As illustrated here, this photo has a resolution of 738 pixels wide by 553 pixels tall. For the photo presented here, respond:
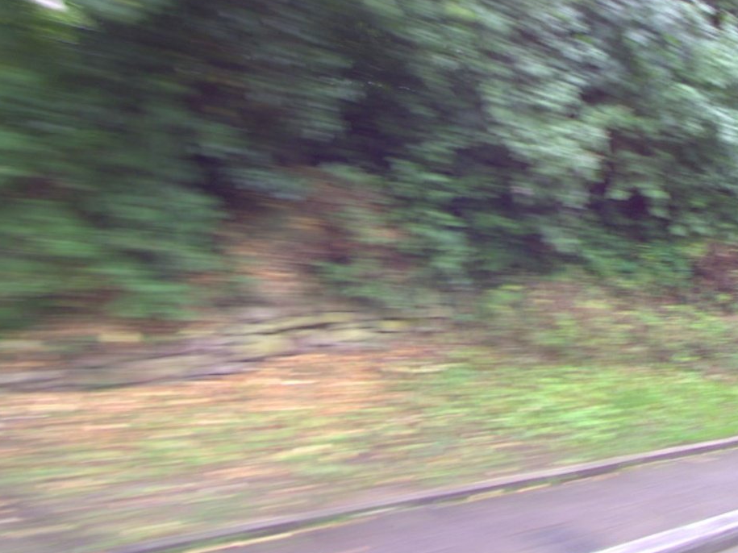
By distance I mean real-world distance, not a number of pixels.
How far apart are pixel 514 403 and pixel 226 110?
3.57 m

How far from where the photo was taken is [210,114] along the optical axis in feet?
22.1

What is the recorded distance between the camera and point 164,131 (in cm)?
636

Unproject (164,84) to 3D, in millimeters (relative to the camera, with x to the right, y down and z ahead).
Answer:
(-1665, -1526, 6798)

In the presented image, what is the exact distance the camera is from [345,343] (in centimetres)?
769

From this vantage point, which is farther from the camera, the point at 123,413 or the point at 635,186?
the point at 635,186

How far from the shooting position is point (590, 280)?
935 cm

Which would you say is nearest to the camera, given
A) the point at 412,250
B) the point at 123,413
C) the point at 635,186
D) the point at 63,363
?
the point at 123,413

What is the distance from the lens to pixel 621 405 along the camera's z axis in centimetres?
694

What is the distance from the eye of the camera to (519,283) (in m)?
8.58

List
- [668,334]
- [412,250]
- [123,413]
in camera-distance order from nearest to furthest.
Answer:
[123,413]
[412,250]
[668,334]

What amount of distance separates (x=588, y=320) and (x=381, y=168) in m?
2.76

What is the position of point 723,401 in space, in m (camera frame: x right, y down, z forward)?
(3.42, 1.17, 7.46)

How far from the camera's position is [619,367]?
8.08m

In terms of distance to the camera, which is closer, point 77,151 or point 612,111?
point 77,151

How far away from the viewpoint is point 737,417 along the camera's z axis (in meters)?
7.03

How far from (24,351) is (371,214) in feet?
10.2

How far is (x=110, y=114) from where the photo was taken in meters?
6.23

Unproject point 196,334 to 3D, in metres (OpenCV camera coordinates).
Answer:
(-1.41, 0.46, 6.74)

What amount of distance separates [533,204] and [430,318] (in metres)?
1.94

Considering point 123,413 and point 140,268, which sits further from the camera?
point 140,268

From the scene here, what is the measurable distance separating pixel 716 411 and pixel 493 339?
2317 mm

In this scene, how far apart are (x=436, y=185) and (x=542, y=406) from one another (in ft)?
8.43
